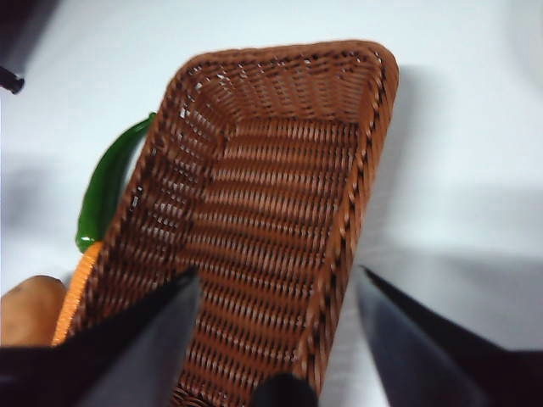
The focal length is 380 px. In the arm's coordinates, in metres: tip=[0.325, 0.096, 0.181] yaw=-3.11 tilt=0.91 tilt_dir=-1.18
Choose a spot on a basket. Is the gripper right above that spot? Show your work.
Basket: pixel (263, 212)
Spot straight below the gripper: (374, 345)
Offset right in the picture ≈ -0.073 m
Offset up in the picture ≈ 0.099 m
Picture right, in the arm's axes = (cos(yaw), sin(yaw)) = (cos(-3.11), sin(-3.11)) = (-1.000, -0.032)
Picture up, in the arm's axes = (-sin(yaw), cos(yaw)) = (0.032, -1.000)
Move = offset right · picture right + offset up · picture up = -0.073 · (-1.000, -0.032) + 0.099 · (0.032, -1.000) = (0.076, -0.097) m
New position = tip + move = (0.325, 0.096) + (0.076, -0.097) = (0.401, -0.001) m
Length of the move = √(0.076² + (-0.097)²) = 0.123 m
Lined up (within 0.02 m)? 0.123 ≥ 0.02, so no
